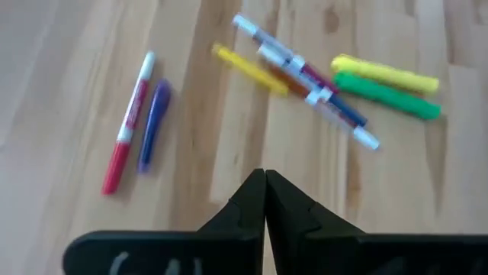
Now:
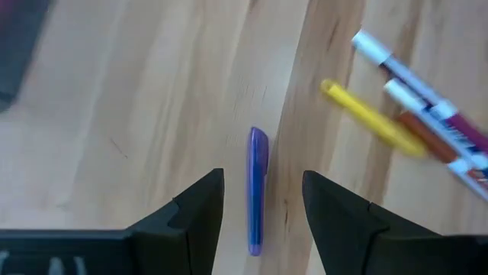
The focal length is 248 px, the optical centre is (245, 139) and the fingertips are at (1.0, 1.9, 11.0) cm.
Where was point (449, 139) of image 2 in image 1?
[303, 80]
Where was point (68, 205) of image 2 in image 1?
[4, 147]
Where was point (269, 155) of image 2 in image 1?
[172, 99]
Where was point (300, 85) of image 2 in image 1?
[199, 50]
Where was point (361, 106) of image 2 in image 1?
[243, 63]
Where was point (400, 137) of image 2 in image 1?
[272, 82]
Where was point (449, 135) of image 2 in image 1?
[303, 77]
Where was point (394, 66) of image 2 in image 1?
[263, 36]
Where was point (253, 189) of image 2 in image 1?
[152, 118]
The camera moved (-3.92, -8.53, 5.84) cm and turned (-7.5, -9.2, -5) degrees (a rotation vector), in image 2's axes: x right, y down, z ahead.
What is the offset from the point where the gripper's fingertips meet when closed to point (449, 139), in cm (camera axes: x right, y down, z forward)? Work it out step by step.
Same point in image 1: (303, 80)
Lens distortion: small
Without the rotation = (303, 80) rotated by (7.5, 9.2, 5) degrees = (358, 48)
Parallax in x = 358 - 449 = -91 px
Pixels from centre = 358 - 245 = 113 px
Depth = (focal length * move right - pixels from centre * move ahead) / parallax = (248 * (-3.92) - 113 * 5.84) / (-91) = (-972.16 - 659.92) / (-91) = -1632.08 / (-91) = 17.9 cm
Right of the camera ~ 14.9 cm
Down from the camera ~ 0.0 cm
Offset = (right, down, depth) - fingertips = (14.9, 0.0, 17.9) - (1.0, 1.9, 11.0) = (13.9, -1.9, 6.9) cm
If I closed now, would that point be between the fingertips? no
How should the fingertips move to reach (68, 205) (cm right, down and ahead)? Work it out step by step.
Same point in image 1: (4, 147)
Lens distortion: small
Without the rotation = (4, 147) rotated by (7.5, 9.2, 5) degrees = (71, 98)
Parallax in y = 98 - 205 = -107 px
Pixels from centre = 98 - 139 = -41 px
Depth = (focal length * move down - pixels from centre * move ahead) / parallax = (248 * (-8.53) - (-41) * 5.84) / (-107) = (-2115.44 - (-239.44)) / (-107) = -1876 / (-107) = 17.5 cm
Right of the camera ~ -12.7 cm
Down from the camera ~ 4.7 cm
Offset = (right, down, depth) - fingertips = (-12.7, 4.7, 17.5) - (1.0, 1.9, 11.0) = (-13.7, 2.8, 6.5) cm
If I closed now, would that point be between the fingertips? no
